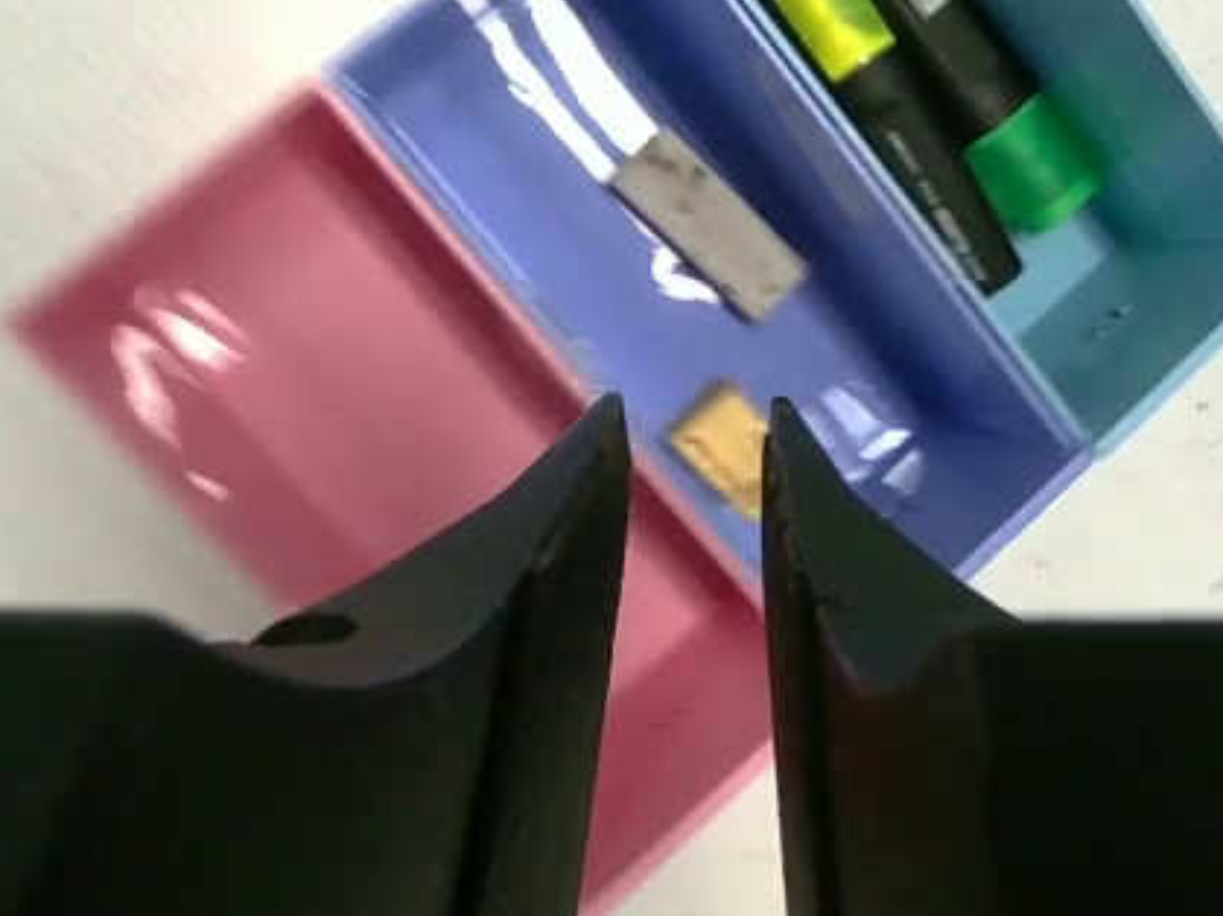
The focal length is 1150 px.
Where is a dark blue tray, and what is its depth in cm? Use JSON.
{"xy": [538, 62], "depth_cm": 29.2}
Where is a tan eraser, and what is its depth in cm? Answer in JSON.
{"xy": [716, 447], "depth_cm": 29.7}
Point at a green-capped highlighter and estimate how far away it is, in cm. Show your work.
Pixel: (1028, 170)
Endpoints: (923, 77), (994, 31)
Size in the image = sqrt((994 - 923)**2 + (77 - 31)**2) = 85 px
Physical size ~ 2.3 cm
Distance = focal length * physical size / size in the image = 1150 * 2.3 / 85 = 31.1 cm
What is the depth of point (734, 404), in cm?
29.7
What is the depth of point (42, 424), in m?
0.273
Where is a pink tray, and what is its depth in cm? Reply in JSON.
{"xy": [275, 369], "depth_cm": 28.1}
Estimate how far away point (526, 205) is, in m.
0.293
